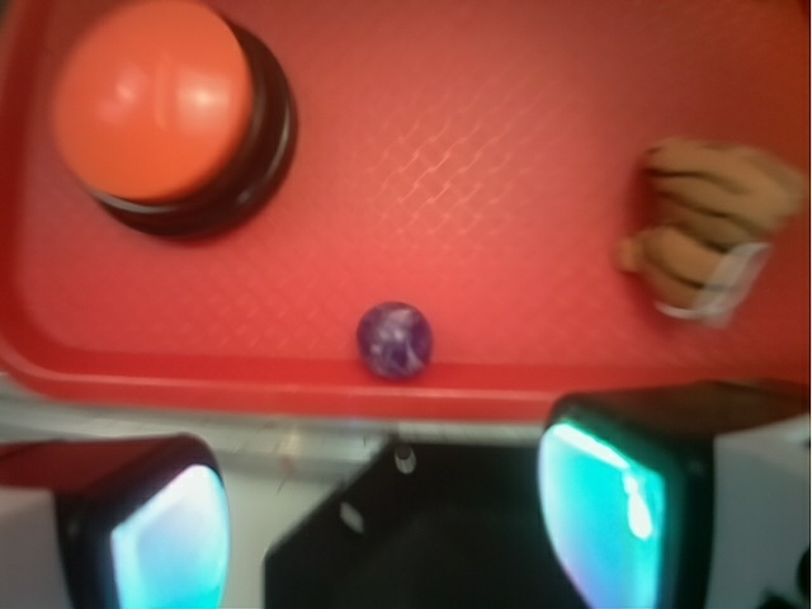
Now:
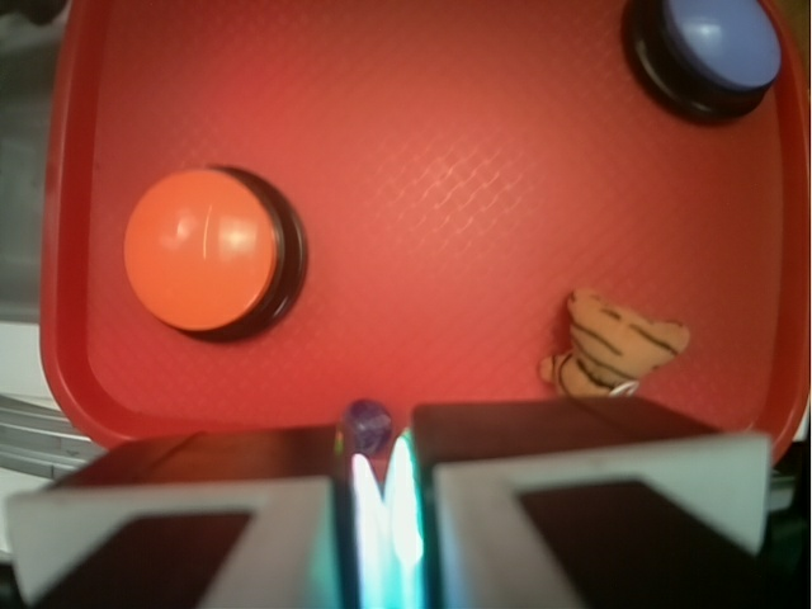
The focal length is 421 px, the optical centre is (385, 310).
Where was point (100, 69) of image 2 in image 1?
out of view
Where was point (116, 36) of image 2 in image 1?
out of view
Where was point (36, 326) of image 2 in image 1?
out of view
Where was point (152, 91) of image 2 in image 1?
out of view
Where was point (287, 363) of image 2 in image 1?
[266, 266]
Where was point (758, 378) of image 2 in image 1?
out of view
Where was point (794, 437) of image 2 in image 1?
out of view
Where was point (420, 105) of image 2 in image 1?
out of view
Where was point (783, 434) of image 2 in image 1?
out of view
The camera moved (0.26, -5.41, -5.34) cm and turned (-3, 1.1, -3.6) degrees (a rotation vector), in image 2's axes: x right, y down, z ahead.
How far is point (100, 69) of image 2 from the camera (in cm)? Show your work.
Same point in image 1: out of view, so can't triangulate
Estimated depth ≈ 20.4 cm
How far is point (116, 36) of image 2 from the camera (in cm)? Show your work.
Same point in image 1: out of view, so can't triangulate
Estimated depth ≈ 20.4 cm
